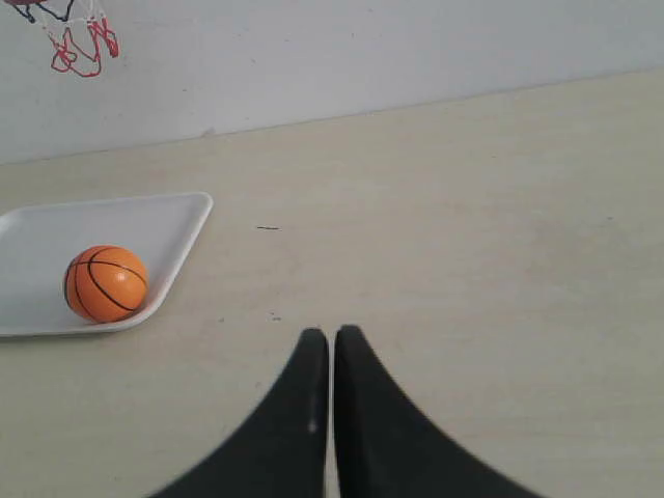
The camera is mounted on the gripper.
What's the approach distance from the fingertips to the tray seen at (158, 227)? (in centimeters) A rough figure will do. 38
How much approach distance remains between the fingertips and the orange ball? (in centimeters) A rough figure will do. 24
what sideways move puts the gripper in line with the tray? (in centimeters) A rough figure will do. 17 to the left
Which side would I find the orange ball on relative to my fingers, left or right? left
